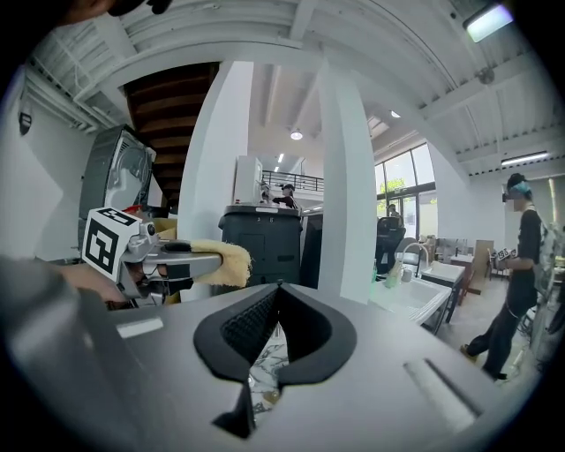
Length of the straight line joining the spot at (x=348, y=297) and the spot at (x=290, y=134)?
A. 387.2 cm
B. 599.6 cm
B.

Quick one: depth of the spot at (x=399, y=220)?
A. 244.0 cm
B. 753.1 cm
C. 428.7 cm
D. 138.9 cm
D.

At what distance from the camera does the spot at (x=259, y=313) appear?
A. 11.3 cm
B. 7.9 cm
B.

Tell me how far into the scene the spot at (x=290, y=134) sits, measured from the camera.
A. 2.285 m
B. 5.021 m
B.

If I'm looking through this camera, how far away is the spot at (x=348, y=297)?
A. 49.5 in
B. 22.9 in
B.

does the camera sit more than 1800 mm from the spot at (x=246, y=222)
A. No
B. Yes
A.

